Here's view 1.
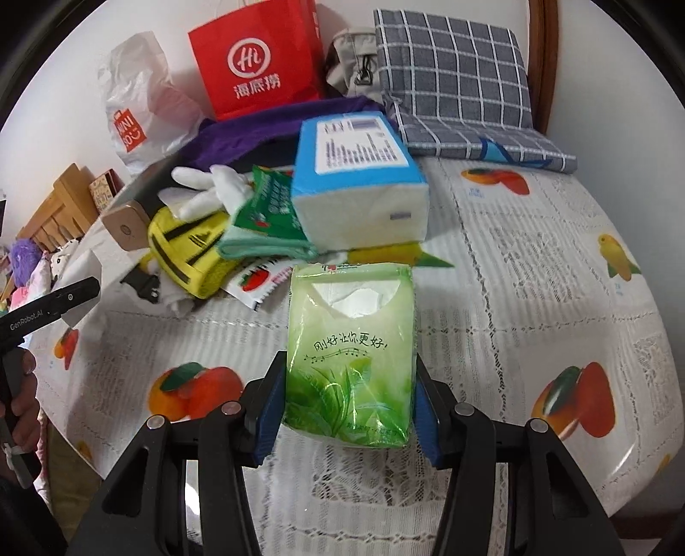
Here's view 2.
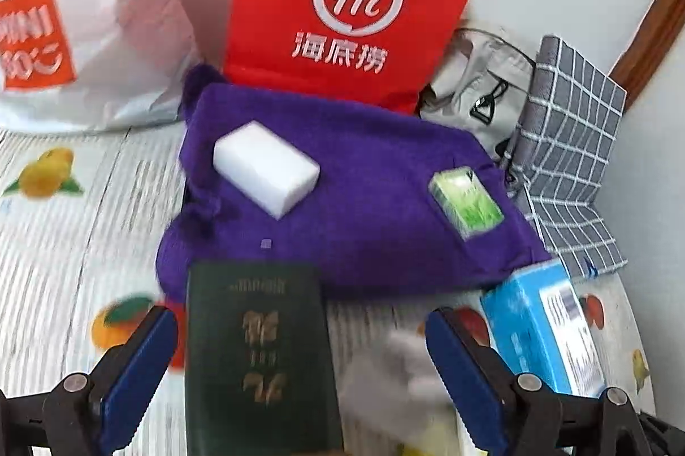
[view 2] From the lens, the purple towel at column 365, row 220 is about 0.313m away.
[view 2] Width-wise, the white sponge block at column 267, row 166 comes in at 0.059m.
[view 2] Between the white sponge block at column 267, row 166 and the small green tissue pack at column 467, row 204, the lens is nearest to the white sponge block.
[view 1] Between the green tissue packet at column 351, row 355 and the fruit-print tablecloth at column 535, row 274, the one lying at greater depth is the fruit-print tablecloth.
